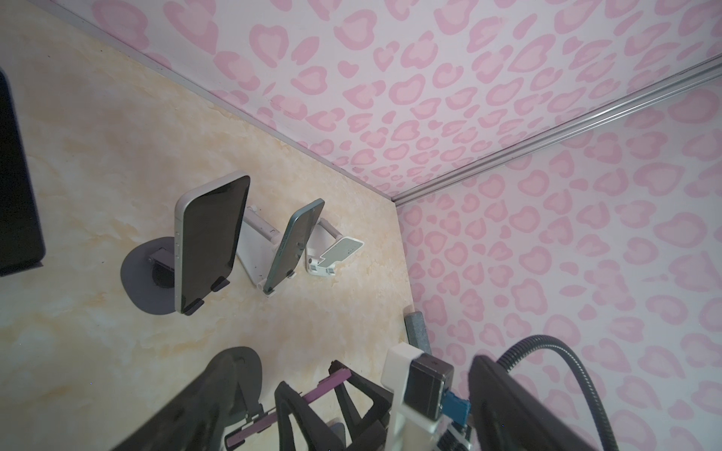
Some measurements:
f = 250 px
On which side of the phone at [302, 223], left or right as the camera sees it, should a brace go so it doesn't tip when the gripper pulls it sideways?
Right.
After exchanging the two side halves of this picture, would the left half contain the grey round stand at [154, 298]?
No.
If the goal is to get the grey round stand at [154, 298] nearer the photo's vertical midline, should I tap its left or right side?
Left.
